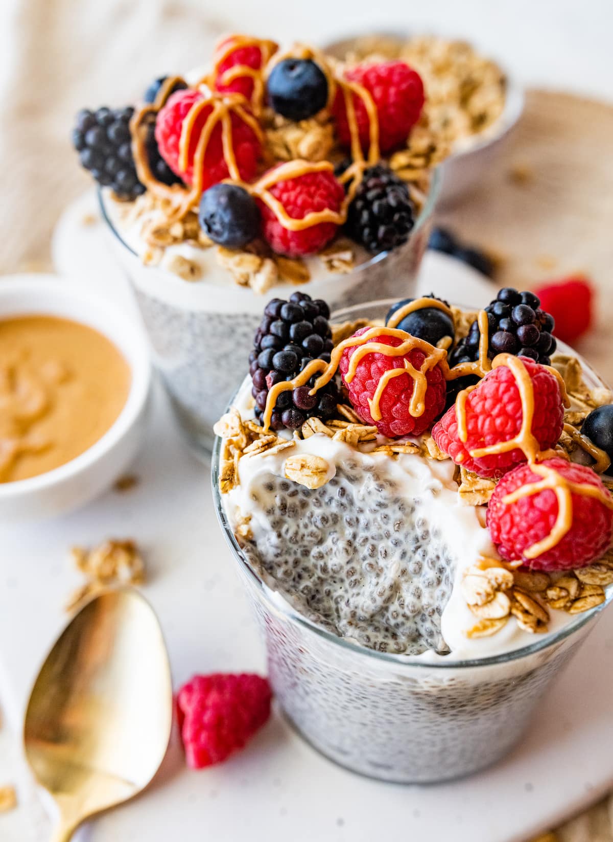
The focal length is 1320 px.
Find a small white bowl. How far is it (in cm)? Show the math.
Position in the image: (465, 148)
Opposite edges: (364, 35), (492, 162)
Size in the image = sqrt((492 - 364)**2 + (162 - 35)**2) = 180 px
Physical size ~ 5.5 cm
Depth = focal length * physical size / size in the image = 1320 * 5.5 / 180 = 40.3 cm
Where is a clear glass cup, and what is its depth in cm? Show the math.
Position in the image: (235, 316)
Opposite edges: (154, 354), (426, 243)
Size in the image = sqrt((426 - 154)**2 + (354 - 243)**2) = 294 px
Physical size ~ 6.8 cm
Depth = focal length * physical size / size in the image = 1320 * 6.8 / 294 = 30.5 cm
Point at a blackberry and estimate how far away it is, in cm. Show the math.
Position in the image: (289, 358)
Opposite edges: (291, 429), (294, 292)
Size in the image = sqrt((294 - 291)**2 + (429 - 292)**2) = 137 px
Physical size ~ 2.6 cm
Depth = focal length * physical size / size in the image = 1320 * 2.6 / 137 = 25.1 cm
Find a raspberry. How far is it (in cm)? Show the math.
Position in the image: (501, 419)
Opposite edges: (447, 453), (558, 386)
Size in the image = sqrt((558 - 447)**2 + (453 - 386)**2) = 130 px
Physical size ~ 2.3 cm
Depth = focal length * physical size / size in the image = 1320 * 2.3 / 130 = 23.4 cm
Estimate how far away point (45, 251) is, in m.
0.41
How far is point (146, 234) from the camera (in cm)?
29.1
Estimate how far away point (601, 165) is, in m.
0.42
